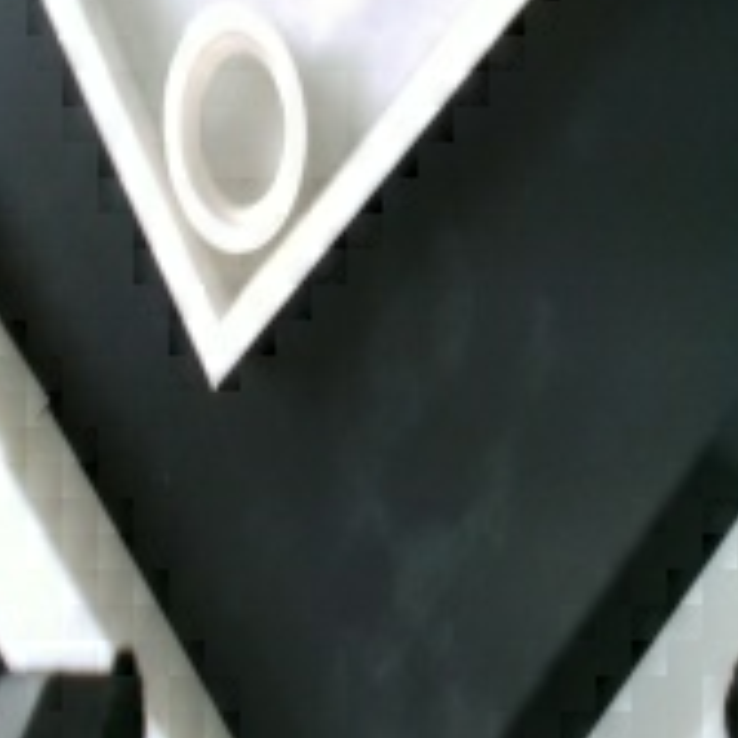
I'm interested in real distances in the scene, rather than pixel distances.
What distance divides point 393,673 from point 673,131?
4.82 inches

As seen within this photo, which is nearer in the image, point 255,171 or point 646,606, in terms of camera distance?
point 255,171

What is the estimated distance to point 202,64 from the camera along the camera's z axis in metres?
0.169

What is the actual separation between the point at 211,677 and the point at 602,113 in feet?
0.480

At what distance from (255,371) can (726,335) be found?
0.141 metres

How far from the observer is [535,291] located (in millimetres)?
204

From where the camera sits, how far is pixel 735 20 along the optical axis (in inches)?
7.89

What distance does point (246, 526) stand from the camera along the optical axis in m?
0.204

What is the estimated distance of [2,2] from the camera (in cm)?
18.3

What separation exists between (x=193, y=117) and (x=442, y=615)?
4.25 inches

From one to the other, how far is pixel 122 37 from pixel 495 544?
5.19 inches

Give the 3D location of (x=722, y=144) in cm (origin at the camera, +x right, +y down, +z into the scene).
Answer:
(10.4, -3.7, 20.4)

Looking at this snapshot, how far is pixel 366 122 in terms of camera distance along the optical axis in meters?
0.192

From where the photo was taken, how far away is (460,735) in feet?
0.711

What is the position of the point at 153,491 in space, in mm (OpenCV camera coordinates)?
(-61, 19, 200)

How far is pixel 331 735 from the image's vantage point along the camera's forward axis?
0.699ft

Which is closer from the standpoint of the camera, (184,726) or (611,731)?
(184,726)

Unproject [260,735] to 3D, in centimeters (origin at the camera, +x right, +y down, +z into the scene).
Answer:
(-3.2, 6.1, 21.1)

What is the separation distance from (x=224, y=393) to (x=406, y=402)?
52 mm

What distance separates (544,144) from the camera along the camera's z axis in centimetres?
19.9
